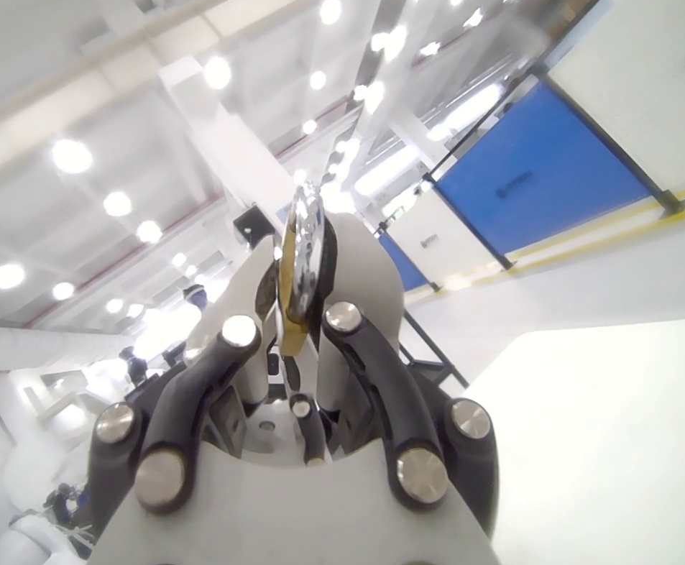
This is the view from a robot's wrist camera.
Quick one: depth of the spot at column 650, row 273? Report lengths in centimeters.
around 169.6 cm
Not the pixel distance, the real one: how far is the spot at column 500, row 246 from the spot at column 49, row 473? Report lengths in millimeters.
around 6100 mm
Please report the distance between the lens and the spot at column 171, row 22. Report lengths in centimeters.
around 215.7 cm
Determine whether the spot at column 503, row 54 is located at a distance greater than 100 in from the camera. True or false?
true
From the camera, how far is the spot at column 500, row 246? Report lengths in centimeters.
around 321.4 cm
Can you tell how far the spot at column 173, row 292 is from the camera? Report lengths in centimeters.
around 583.2 cm
